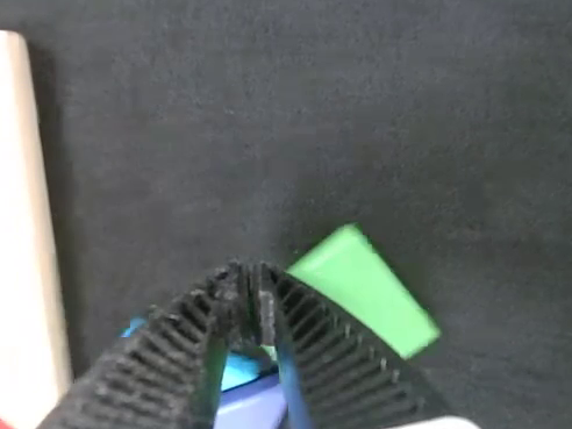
Q1. What distance separates the surface at (487, 31) from the green block at (373, 287)? Tell me briefly.
A1. That's roughly 2.5 inches.

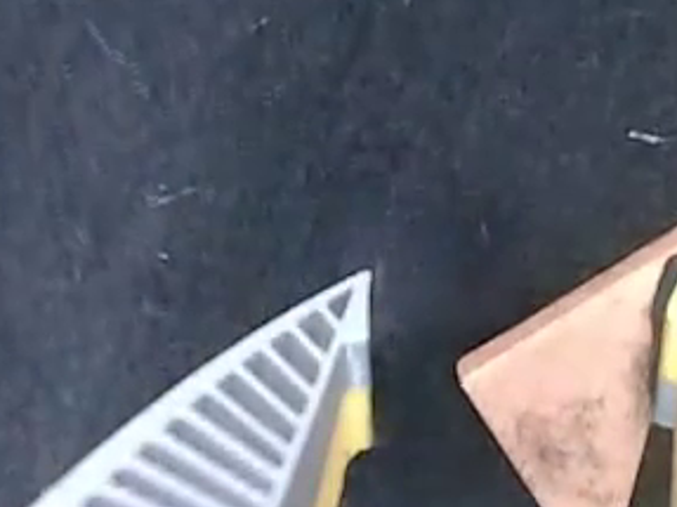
Q2. What distance separates the tan triangle at (567, 418) from the surface at (494, 383)? Tell me briefly.
A2. That's roughly 0.4 inches.

